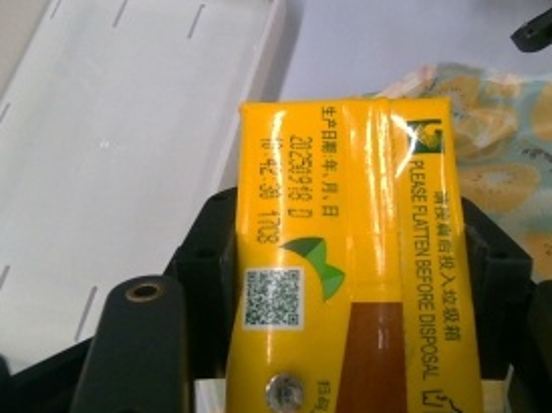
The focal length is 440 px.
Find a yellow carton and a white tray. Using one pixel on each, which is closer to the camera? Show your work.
Yellow carton: pixel (355, 381), depth ≈ 8.2 cm
White tray: pixel (67, 162), depth ≈ 30.8 cm
Compare the depths: 8.2 < 30.8
Answer: yellow carton
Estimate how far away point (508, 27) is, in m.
0.325
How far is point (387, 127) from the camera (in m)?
0.097
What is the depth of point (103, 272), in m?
0.280
